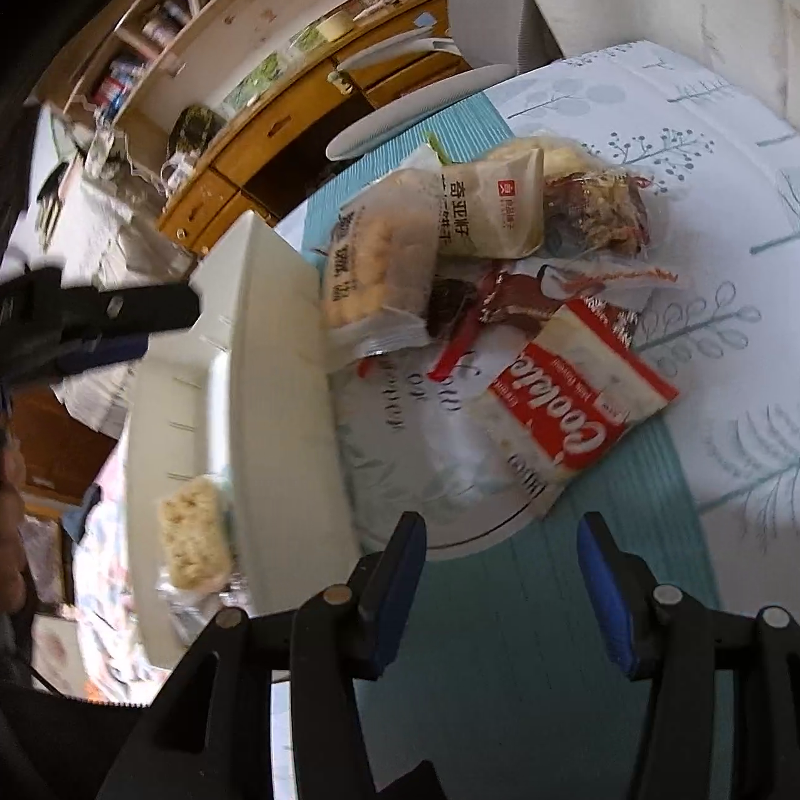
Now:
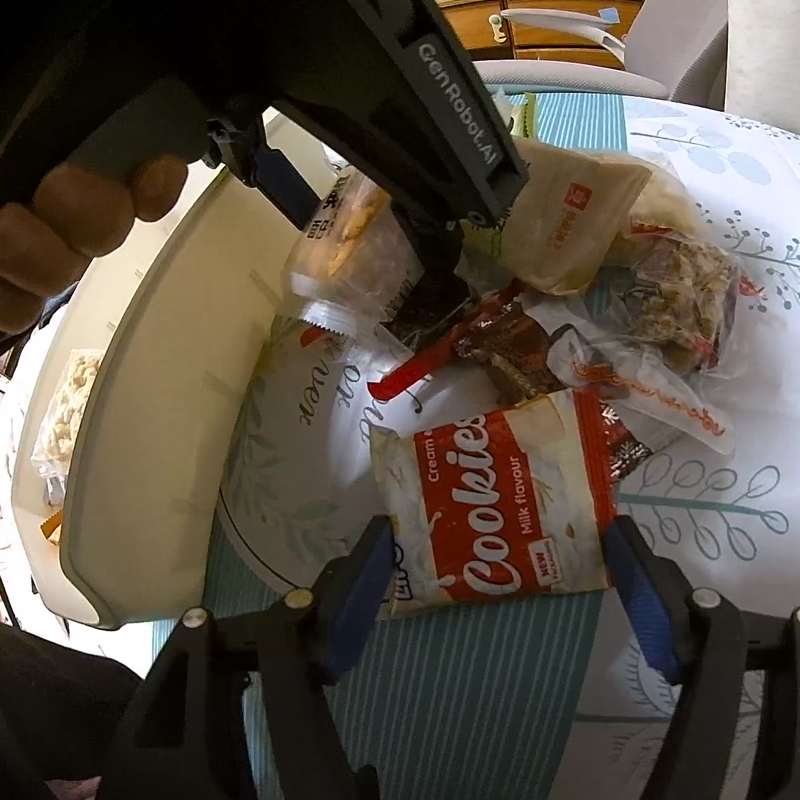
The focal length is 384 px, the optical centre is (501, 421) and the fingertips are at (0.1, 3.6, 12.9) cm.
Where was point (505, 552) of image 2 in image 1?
[582, 417]
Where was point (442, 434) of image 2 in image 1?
[503, 375]
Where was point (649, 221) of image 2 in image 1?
[556, 176]
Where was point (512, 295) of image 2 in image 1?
[498, 271]
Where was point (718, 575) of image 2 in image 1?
[728, 365]
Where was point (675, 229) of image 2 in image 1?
[576, 172]
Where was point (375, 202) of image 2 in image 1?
[385, 251]
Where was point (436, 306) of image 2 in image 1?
[449, 304]
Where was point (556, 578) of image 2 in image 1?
[624, 413]
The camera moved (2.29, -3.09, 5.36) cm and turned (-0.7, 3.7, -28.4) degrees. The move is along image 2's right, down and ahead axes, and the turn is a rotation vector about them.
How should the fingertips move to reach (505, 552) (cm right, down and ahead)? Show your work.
Same point in image 1: (582, 417)
Lens distortion: small
With the camera's turn undone = (582, 417) rotated by (0.7, -3.7, 28.4) degrees = (551, 445)
Parallax in y = 445 - 552 = -107 px
Pixels from centre = 445 - 421 = 24 px
Depth = (focal length · move down - pixels from centre · move ahead) / parallax = (384 · (-3.09) - 24 · 5.36) / (-107) = (-1186.56 - 128.64) / (-107) = -1315.2 / (-107) = 12.3 cm
Right of the camera ≈ 0.1 cm
Down from the camera ≈ 4.4 cm
From the fingertips = (right, down, depth) - fingertips = (0.1, 4.4, 12.3) - (0.1, 3.6, 12.9) = (0.0, 0.8, -0.6) cm
Between the fingers? yes
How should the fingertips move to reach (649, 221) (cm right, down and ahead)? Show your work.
Same point in image 1: (556, 176)
Lens distortion: too large to triangulate
Estimated depth ≈ 13.9 cm
Right of the camera ≈ 6.3 cm
Down from the camera ≈ -8.6 cm
From the fingertips = (right, down, depth) - fingertips = (6.3, -8.6, 13.9) - (0.1, 3.6, 12.9) = (6.2, -12.2, 1.0) cm
Between the fingers? no
